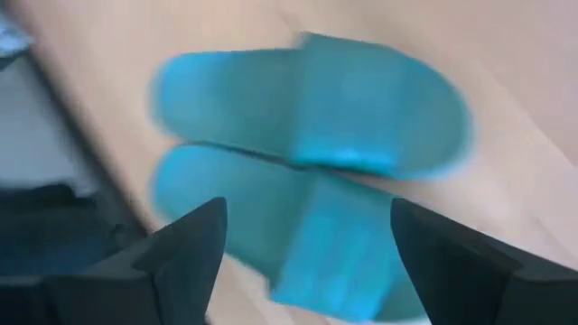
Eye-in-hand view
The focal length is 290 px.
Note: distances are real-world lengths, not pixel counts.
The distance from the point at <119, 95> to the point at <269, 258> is 9 inches.
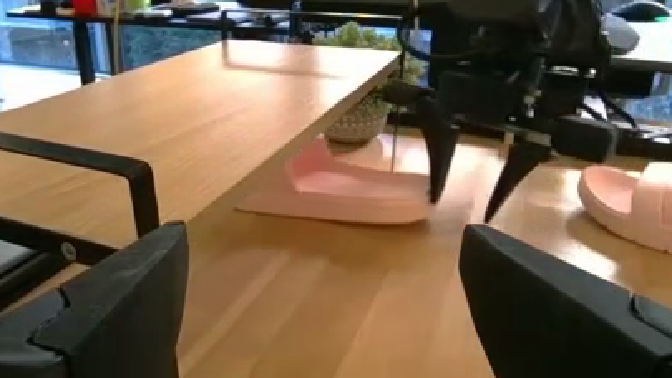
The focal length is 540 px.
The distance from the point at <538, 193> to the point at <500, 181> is 6 inches.
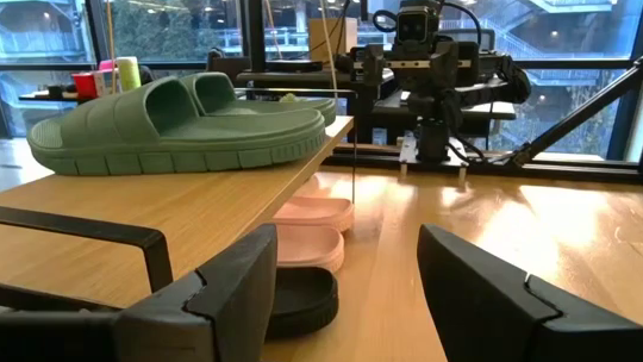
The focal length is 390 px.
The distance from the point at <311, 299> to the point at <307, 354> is 2 inches.
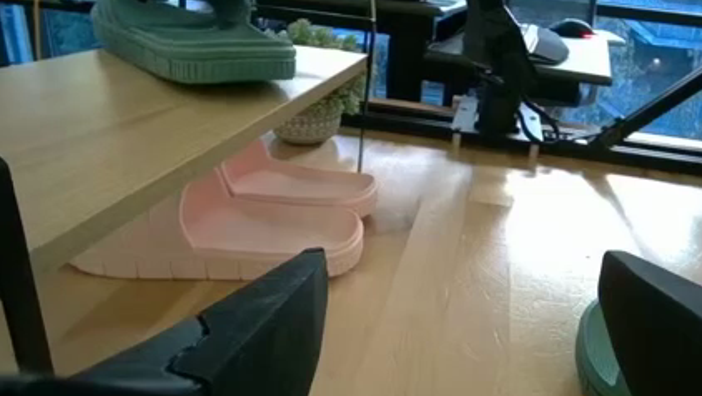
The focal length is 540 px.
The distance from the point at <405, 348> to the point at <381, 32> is 33 inches.
